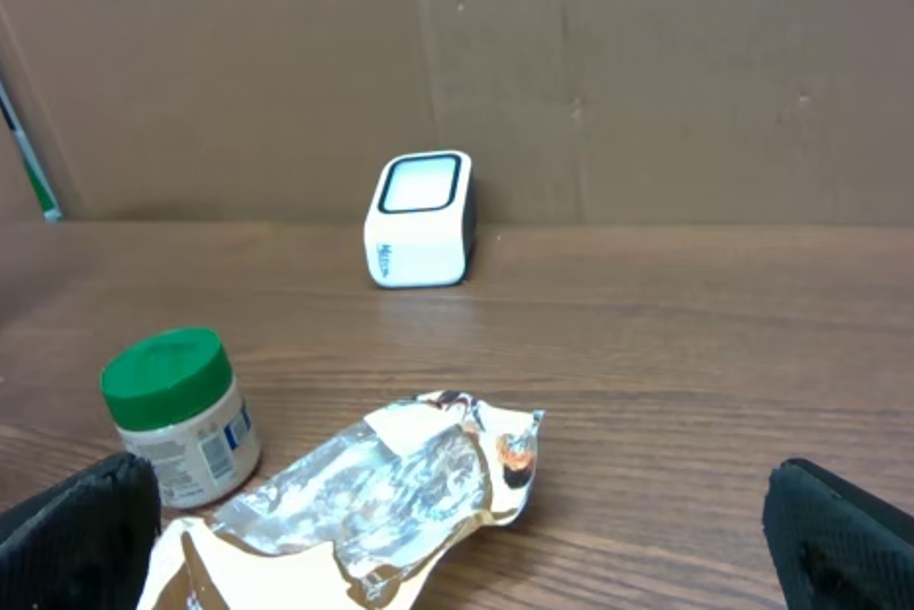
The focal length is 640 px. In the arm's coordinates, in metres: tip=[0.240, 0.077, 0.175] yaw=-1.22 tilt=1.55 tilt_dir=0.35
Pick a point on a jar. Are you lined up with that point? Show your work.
Jar: pixel (167, 383)
Spot straight below the gripper: below the picture
Error right in the picture ~ -0.174 m
Error up in the picture ~ 0.197 m
Picture right, in the arm's axes = (cos(yaw), sin(yaw)) = (cos(-1.22), sin(-1.22)) = (0.344, -0.939)
Picture up, in the arm's axes = (-sin(yaw), cos(yaw)) = (0.939, 0.344)
Move = error right * picture right + error up * picture up = -0.174 * (0.344, -0.939) + 0.197 * (0.939, 0.344) = (0.125, 0.231) m
Goal = tip + move = (0.240, 0.077) + (0.125, 0.231) = (0.365, 0.308) m
Distance to move = sqrt(0.125**2 + 0.231**2) = 0.263 m
Lined up (within 0.02 m)? 0.263 >= 0.02, so no
